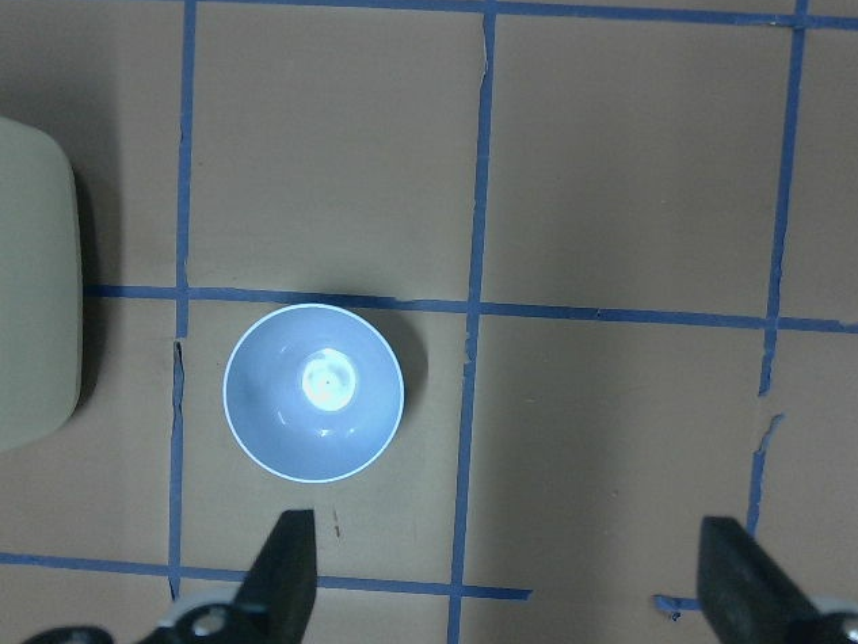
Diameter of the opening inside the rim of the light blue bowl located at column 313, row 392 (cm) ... 13 cm
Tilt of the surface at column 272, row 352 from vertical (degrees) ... 40°
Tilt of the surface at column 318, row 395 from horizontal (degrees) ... 0°
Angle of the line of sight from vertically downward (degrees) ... 6°
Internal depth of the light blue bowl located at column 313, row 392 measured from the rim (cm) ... 5 cm
